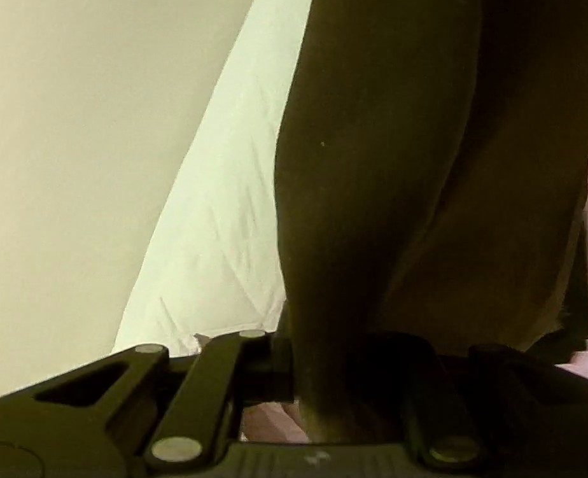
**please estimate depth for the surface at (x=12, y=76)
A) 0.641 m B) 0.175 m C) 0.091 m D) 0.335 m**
A

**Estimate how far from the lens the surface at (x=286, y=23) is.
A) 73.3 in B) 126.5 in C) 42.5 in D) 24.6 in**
D

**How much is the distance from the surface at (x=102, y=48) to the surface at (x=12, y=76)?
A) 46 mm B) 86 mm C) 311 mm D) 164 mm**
D

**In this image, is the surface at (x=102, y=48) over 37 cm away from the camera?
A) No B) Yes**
B

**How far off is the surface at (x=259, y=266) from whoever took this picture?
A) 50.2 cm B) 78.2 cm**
B

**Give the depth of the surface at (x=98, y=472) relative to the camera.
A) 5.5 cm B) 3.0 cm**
A

